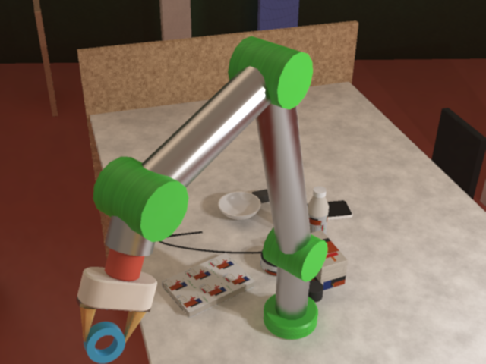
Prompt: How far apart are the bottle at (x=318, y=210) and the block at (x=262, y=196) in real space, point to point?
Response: ~0.23 metres

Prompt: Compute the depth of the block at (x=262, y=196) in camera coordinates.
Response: ~1.70 metres

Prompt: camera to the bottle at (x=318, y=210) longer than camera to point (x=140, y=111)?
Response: No

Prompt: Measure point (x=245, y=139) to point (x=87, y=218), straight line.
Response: ~1.36 metres

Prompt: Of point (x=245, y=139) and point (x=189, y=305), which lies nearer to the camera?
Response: Point (x=189, y=305)

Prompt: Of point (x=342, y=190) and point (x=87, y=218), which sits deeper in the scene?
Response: Point (x=87, y=218)

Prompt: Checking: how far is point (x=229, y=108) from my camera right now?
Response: ~0.90 metres

